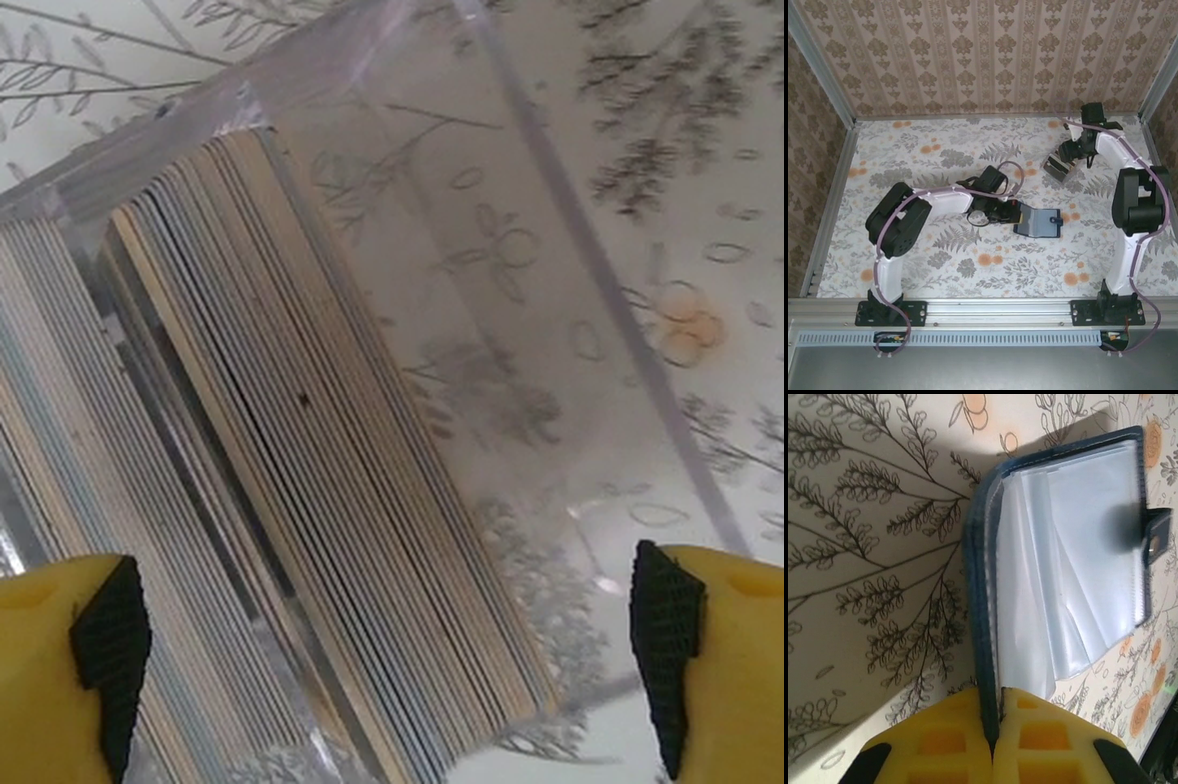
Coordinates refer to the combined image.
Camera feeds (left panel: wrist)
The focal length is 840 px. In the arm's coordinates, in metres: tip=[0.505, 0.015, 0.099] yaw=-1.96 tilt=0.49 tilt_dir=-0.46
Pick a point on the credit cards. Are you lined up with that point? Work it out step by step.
Credit cards: pixel (309, 487)
Going straight down, the gripper lands at: (384, 560)
Offset right in the picture ≈ -0.009 m
Offset up in the picture ≈ 0.009 m
Picture right, in the arm's axes = (cos(yaw), sin(yaw)) = (cos(-1.96), sin(-1.96)) = (-0.379, -0.925)
Picture up, in the arm's axes = (-sin(yaw), cos(yaw)) = (0.925, -0.379)
Move = offset right × picture right + offset up × picture up = -0.009 × (-0.379, -0.925) + 0.009 × (0.925, -0.379) = (0.012, 0.005) m
New position = tip + move = (0.505, 0.015) + (0.012, 0.005) = (0.517, 0.020) m
Length of the move = √(0.012² + 0.005²) = 0.013 m
Lined up (within 0.02 m)? 0.013 < 0.02, so yes
